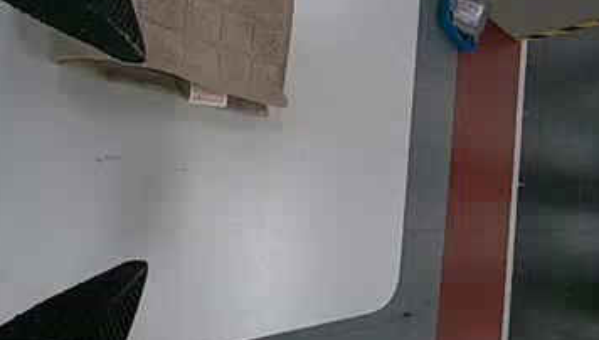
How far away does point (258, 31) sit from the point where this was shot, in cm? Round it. 28
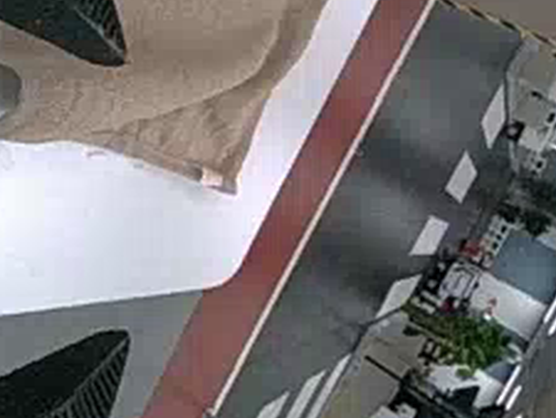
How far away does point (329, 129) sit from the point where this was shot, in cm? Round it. 282
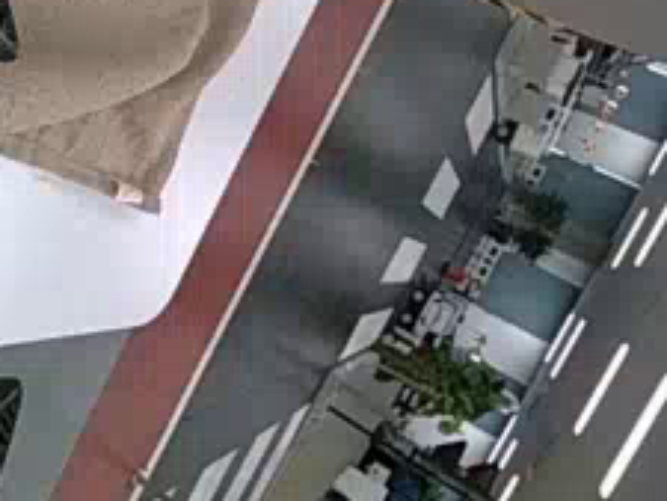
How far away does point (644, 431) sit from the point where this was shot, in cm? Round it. 591
